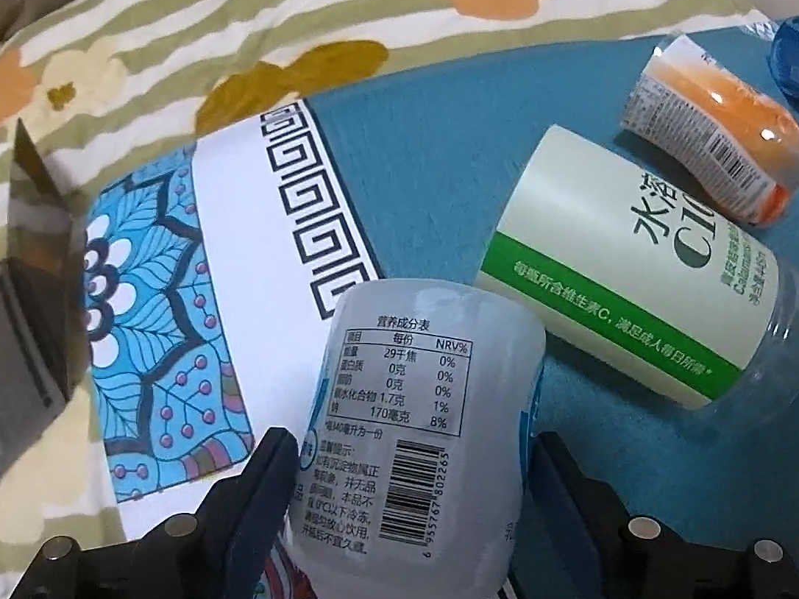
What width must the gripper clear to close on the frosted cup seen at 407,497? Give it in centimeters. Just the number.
5.2
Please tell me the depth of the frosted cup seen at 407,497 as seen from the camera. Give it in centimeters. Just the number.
8.9
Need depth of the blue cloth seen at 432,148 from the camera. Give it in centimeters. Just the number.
18.8
